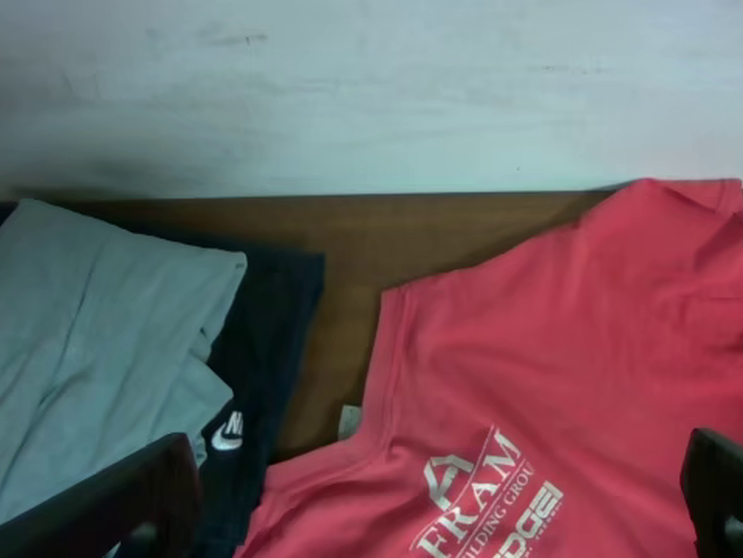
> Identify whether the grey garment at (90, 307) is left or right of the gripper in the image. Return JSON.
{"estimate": "left"}
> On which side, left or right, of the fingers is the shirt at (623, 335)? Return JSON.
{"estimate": "right"}
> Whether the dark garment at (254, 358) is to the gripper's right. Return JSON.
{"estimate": false}
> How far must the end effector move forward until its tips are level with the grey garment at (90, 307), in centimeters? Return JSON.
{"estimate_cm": 19.4}
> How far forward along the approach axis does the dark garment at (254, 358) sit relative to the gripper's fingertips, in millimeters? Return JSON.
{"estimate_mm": 212}
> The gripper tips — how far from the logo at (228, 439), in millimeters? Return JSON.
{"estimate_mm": 275}
